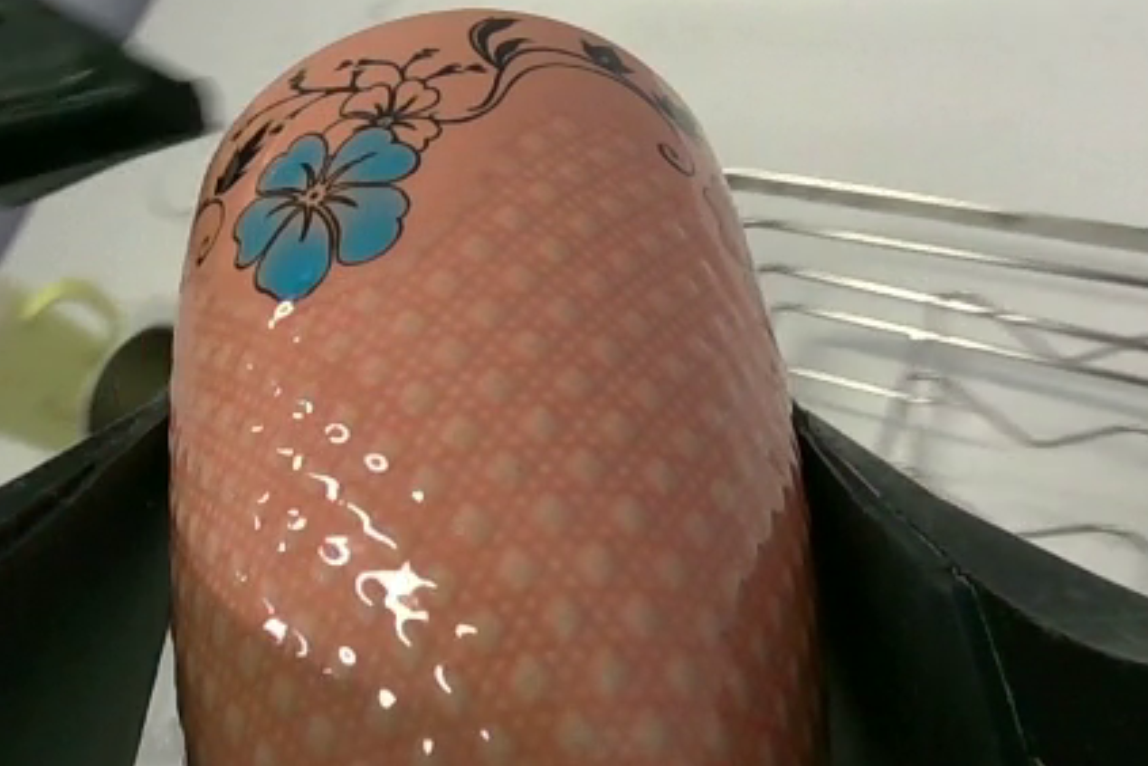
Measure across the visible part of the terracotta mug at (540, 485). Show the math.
Real size ≈ 6.3 cm
Opposite edges: (175, 501), (796, 475)
Apparent size = √((796 − 175)² + (501 − 475)²) = 622 px
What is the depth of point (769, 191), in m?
0.505
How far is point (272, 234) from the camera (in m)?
0.113
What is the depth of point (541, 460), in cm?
9.2
